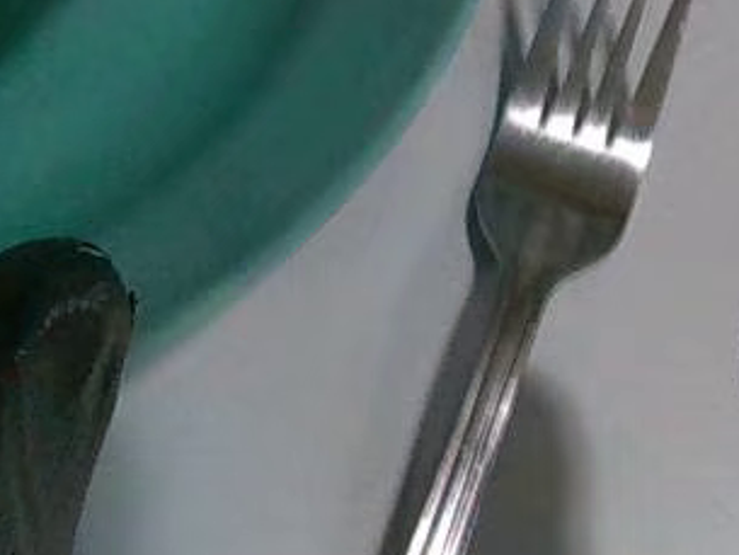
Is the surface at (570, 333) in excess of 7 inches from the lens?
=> No.
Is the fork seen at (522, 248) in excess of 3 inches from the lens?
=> Yes.
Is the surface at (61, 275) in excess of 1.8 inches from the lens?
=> Yes.
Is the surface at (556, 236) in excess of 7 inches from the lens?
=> No.
